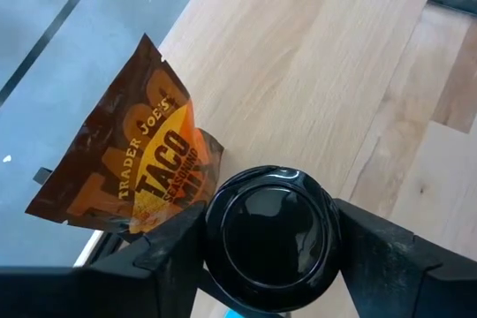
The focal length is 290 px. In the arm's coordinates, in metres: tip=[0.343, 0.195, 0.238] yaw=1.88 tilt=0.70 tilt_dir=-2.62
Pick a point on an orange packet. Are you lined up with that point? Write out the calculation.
Orange packet: at (132, 168)
Spot straight below the gripper: (265, 211)
Gap right in the image ≈ -0.057 m
Gap up in the image ≈ 0.020 m
Image right, in the arm's axes = (cos(yaw), sin(yaw)) = (cos(1.88), sin(1.88)) = (-0.304, 0.953)
Image up, in the arm's axes = (-sin(yaw), cos(yaw)) = (-0.953, -0.304)
Move = gap right * image right + gap up * image up = -0.057 * (-0.304, 0.953) + 0.020 * (-0.953, -0.304) = (-0.002, -0.060) m
New position = tip + move = (0.343, 0.195) + (-0.002, -0.060) = (0.341, 0.135) m
Distance to move = sqrt((-0.002)^2 + (-0.060)^2) = 0.060 m
Lined up (within 0.02 m)? 0.060 >= 0.02, so no
